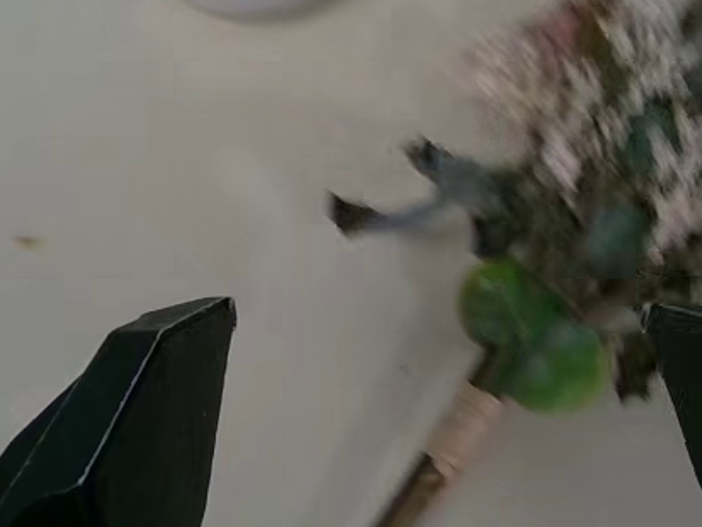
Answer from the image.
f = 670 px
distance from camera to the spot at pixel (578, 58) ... 7.1 in
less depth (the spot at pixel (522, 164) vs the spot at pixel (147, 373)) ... the spot at pixel (147, 373)
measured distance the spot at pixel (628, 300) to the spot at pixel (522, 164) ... 1.9 in
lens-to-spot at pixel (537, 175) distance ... 7.2 in
